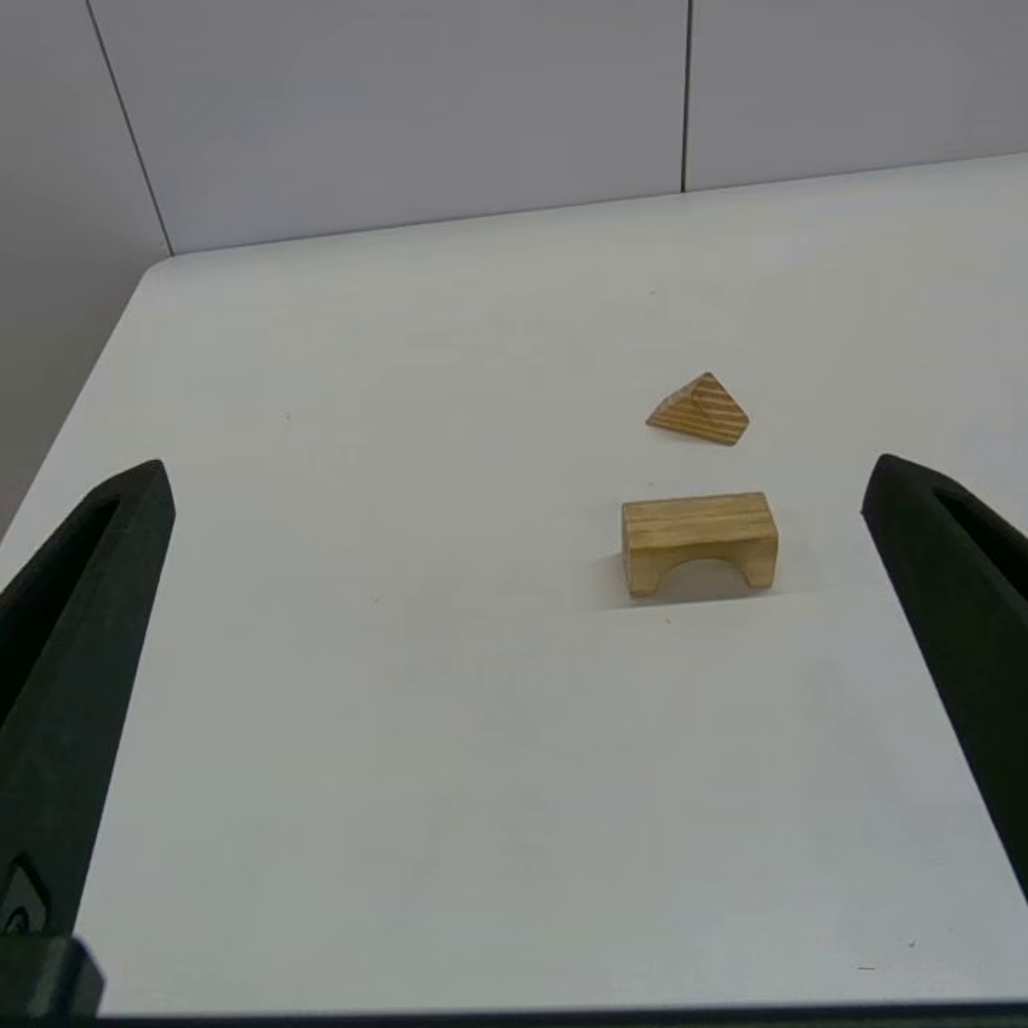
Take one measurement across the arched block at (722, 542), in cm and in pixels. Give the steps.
Physical span ≈ 6.3 cm
Edges: (622, 550), (779, 539)
Span in the image = sqrt((779 - 622)^2 + (550 - 539)^2) = 157 px
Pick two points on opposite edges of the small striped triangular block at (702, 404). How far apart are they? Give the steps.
Physical span ≈ 4.1 cm
Edges: (669, 395), (747, 417)
Span in the image = sqrt((747 - 669)^2 + (417 - 395)^2) = 81 px
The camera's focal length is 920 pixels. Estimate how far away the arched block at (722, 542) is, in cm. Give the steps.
Depth = focal length * physical span / span in the image = 920 * 6.3 / 157 = 36.9 cm
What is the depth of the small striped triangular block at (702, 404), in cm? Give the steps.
Depth = focal length * physical span / span in the image = 920 * 4.1 / 81 = 46.6 cm
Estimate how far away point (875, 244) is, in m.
0.611
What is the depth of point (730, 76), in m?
0.653
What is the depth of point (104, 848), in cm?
32.9
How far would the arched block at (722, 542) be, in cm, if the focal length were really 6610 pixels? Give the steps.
Depth = focal length * physical span / span in the image = 6610 * 6.3 / 157 = 265.2 cm
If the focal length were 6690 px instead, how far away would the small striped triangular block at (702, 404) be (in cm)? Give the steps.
Depth = focal length * physical span / span in the image = 6690 * 4.1 / 81 = 338.6 cm
